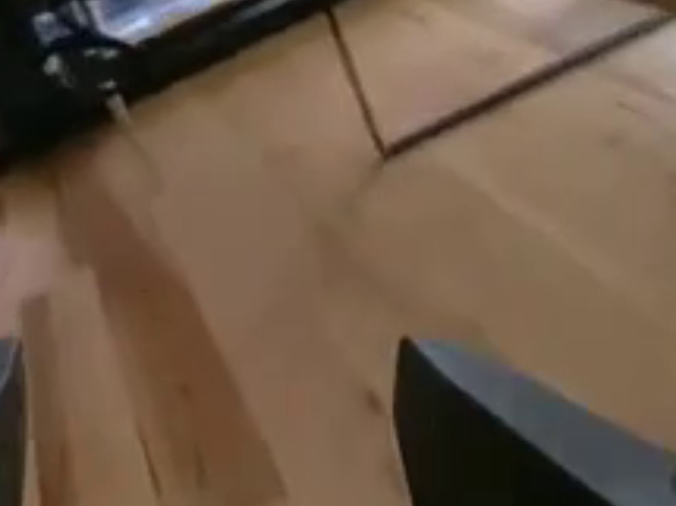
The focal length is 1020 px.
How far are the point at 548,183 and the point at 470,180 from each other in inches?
1.50

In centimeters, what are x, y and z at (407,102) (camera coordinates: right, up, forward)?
(3.5, 8.3, 57.5)

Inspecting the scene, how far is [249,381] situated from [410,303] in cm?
7.1

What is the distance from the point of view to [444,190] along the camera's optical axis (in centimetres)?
48.4

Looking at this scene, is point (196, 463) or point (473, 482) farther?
point (196, 463)

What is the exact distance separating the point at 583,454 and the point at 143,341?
391 mm

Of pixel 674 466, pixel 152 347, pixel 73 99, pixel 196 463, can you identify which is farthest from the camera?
pixel 73 99

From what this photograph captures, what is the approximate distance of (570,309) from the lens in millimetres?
387

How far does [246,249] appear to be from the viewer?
49.7 cm

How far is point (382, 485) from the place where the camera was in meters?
0.340

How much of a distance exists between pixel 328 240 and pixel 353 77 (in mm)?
181

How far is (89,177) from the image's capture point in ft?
2.100

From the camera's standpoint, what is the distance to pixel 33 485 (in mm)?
394

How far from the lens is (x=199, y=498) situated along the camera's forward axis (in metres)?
0.359

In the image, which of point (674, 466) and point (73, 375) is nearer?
point (674, 466)

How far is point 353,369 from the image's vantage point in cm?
39.5

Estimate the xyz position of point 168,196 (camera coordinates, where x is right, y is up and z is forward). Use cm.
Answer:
(-9.8, 3.2, 57.6)

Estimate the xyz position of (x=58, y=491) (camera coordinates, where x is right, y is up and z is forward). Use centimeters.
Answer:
(-10.8, -9.3, 38.5)

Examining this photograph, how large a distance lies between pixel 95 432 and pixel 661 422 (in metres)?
0.209

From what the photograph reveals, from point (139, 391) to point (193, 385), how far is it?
0.087 feet

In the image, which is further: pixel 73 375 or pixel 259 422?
pixel 73 375

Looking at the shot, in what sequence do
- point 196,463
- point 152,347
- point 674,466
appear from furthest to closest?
point 152,347 → point 196,463 → point 674,466

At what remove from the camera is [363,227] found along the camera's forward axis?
1.573ft
